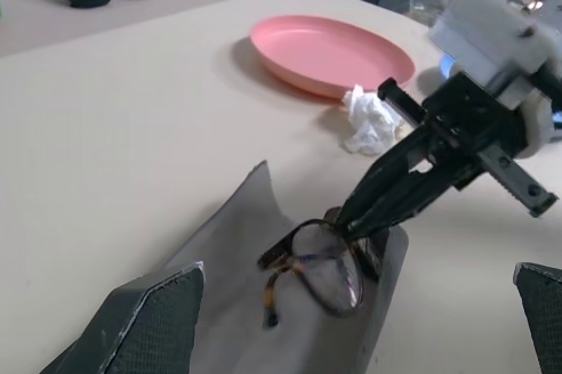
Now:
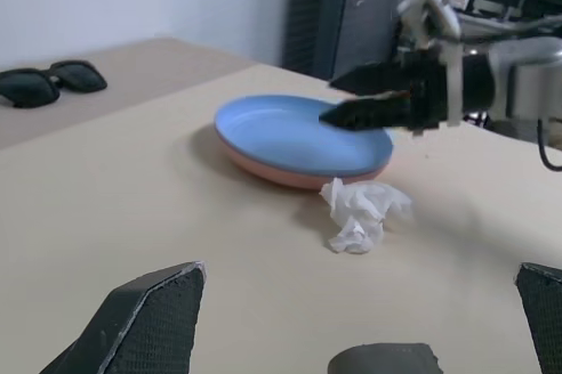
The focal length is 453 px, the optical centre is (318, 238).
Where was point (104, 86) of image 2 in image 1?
out of view
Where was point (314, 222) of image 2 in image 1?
[334, 126]
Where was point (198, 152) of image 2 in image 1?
[237, 60]
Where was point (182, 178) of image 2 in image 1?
[218, 79]
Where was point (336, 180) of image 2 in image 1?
[357, 88]
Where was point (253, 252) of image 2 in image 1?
[275, 145]
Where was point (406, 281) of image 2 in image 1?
hidden
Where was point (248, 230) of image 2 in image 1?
[273, 128]
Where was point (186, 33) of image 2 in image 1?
out of view
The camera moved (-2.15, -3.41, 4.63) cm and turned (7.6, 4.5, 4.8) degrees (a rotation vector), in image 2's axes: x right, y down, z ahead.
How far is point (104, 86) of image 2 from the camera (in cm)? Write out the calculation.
In image 1: out of view, so can't triangulate
Depth by eye: about 56.7 cm
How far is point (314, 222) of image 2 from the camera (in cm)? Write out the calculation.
In image 1: (334, 126)
Lens distortion: small
Corrected for the turn = (334, 126) rotated by (-7.6, -4.5, -4.8) degrees = (292, 189)
Shift in y = 189 - 222 = -33 px
Pixels from centre = 189 - 238 = -49 px
Depth = (focal length * move down - pixels from centre * move ahead) / shift = (453 * (-3.41) - (-49) * 4.63) / (-33) = (-1544.73 - (-226.87)) / (-33) = -1317.86 / (-33) = 39.9 cm
